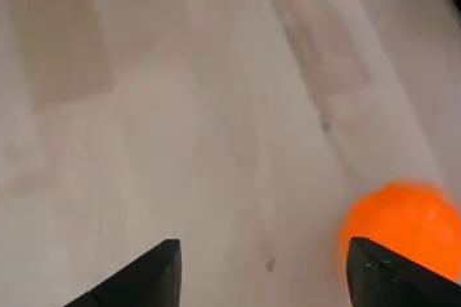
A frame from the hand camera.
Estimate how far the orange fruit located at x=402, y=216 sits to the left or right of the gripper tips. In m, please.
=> 0.06 metres to the right to line up with the orange fruit located at x=402, y=216.
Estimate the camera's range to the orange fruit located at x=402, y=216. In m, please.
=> Roughly 0.17 metres from the viewpoint.
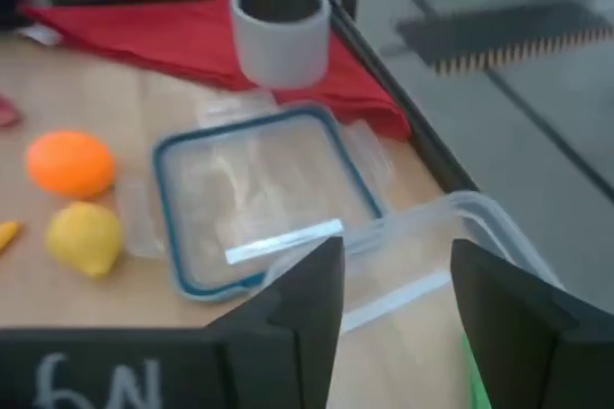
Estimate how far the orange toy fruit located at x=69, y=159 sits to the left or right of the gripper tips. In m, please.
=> 0.23 metres to the left to line up with the orange toy fruit located at x=69, y=159.
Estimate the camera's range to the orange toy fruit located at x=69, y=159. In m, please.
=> Roughly 0.27 metres from the viewpoint.
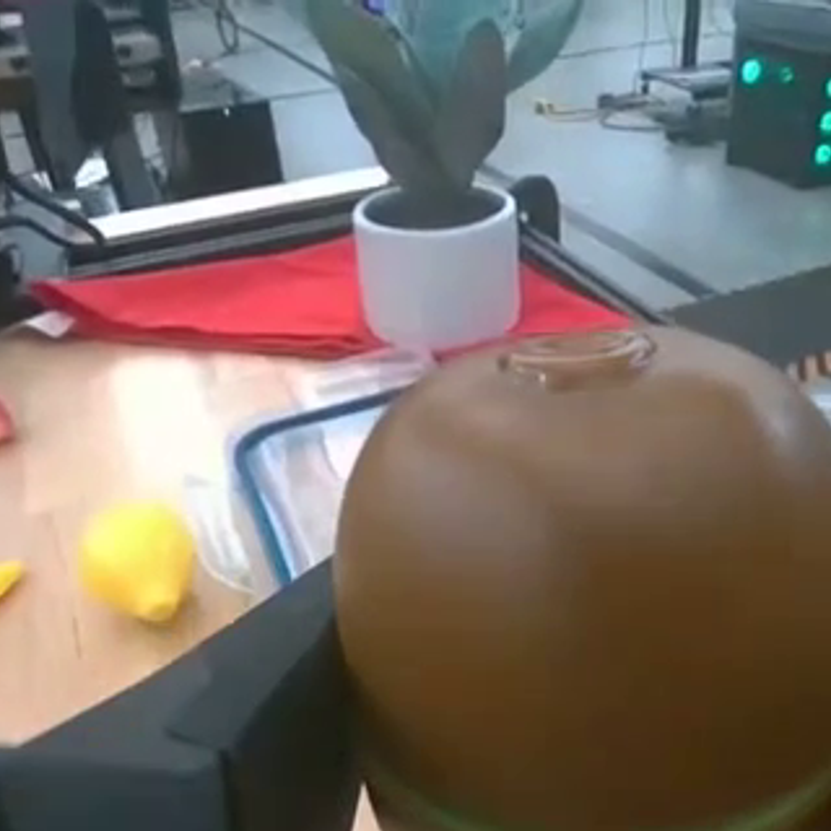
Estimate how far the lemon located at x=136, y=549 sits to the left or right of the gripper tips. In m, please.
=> 0.15 metres to the left to line up with the lemon located at x=136, y=549.
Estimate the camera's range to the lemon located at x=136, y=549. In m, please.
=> Roughly 0.32 metres from the viewpoint.
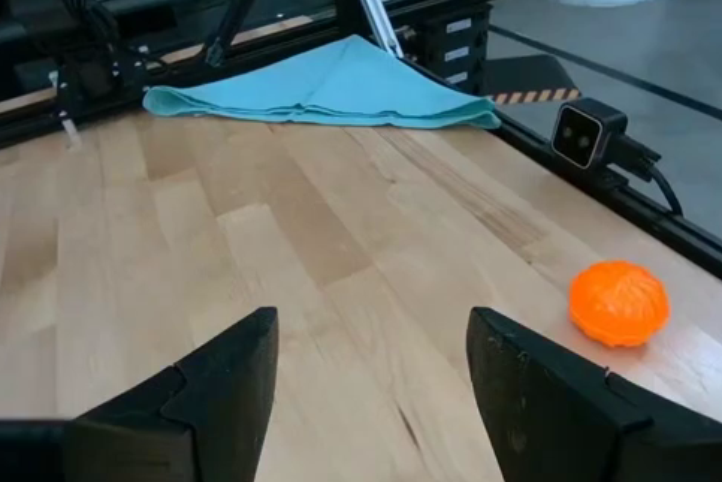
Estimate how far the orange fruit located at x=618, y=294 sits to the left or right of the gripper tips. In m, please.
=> 0.15 metres to the right to line up with the orange fruit located at x=618, y=294.
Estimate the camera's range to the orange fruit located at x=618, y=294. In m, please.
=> Roughly 0.27 metres from the viewpoint.
